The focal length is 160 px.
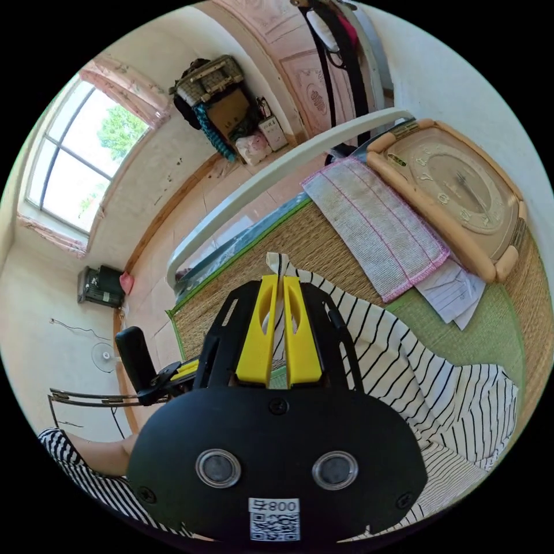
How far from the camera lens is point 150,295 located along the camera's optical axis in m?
1.695

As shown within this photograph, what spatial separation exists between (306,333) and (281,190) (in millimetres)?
1237

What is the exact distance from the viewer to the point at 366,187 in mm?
262

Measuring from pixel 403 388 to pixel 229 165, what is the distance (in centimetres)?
221.0

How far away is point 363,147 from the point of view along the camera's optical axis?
0.924ft

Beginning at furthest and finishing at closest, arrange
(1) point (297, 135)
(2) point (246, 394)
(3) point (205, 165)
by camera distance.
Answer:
(3) point (205, 165) → (1) point (297, 135) → (2) point (246, 394)

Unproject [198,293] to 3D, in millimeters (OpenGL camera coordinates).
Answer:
(-225, -33, -423)

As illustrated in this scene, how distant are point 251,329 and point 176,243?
6.578 feet

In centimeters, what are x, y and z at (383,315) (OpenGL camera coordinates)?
(16.1, -5.2, -21.8)

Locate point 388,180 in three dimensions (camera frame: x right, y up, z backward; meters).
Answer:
(0.222, 0.204, -0.248)

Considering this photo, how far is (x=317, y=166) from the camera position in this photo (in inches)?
39.78

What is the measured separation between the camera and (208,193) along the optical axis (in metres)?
1.623

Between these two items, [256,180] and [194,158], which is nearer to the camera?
[256,180]

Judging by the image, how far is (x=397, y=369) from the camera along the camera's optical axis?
0.184 meters

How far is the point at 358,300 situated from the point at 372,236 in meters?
0.112

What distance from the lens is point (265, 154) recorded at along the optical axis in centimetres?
129.8

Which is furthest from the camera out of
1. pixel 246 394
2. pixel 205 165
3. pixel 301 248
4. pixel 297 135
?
pixel 205 165

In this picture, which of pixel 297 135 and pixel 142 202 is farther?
pixel 142 202

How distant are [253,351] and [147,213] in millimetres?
2842

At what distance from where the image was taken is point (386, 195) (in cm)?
24.6

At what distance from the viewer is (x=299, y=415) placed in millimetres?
42

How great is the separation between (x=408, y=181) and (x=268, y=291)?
371 millimetres

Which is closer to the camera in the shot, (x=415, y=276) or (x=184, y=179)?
(x=415, y=276)
